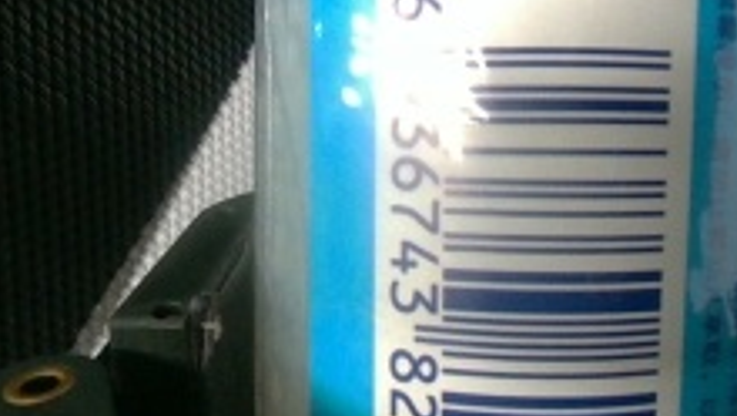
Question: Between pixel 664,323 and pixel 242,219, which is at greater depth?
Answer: Pixel 242,219

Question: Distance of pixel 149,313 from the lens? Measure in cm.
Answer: 7.0 cm

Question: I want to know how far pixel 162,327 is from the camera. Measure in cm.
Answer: 6.8 cm

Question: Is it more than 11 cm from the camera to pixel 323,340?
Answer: No

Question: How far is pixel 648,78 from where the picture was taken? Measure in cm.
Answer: 5.5 cm

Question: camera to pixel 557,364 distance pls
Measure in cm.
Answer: 5.8 cm

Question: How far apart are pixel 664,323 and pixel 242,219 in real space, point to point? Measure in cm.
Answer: 5.1 cm

